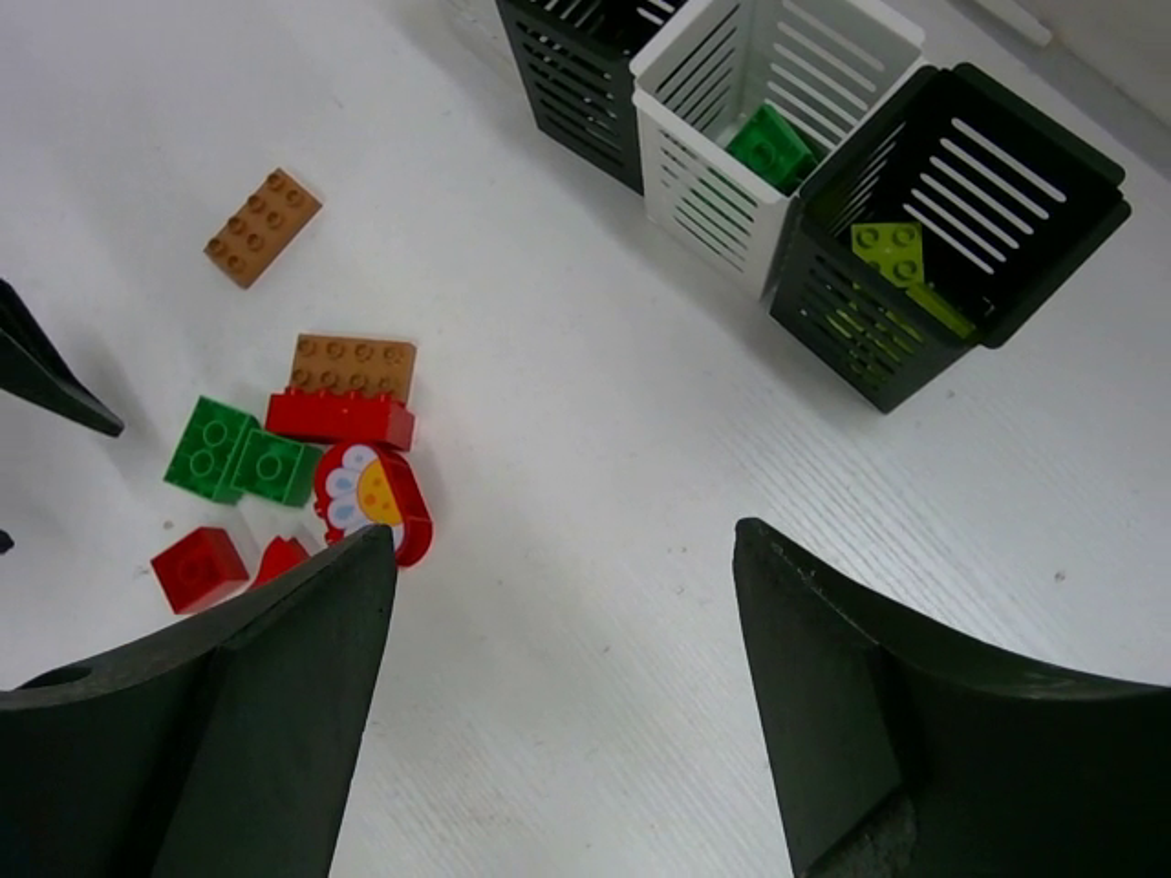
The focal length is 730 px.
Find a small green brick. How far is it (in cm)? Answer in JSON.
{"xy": [202, 467], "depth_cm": 36.4}
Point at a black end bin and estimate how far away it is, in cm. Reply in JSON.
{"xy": [1014, 200], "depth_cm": 27.6}
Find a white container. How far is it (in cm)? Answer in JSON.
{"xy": [824, 59], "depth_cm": 29.6}
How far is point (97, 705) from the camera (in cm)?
6.1
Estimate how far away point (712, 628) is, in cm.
33.3
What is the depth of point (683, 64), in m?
0.287
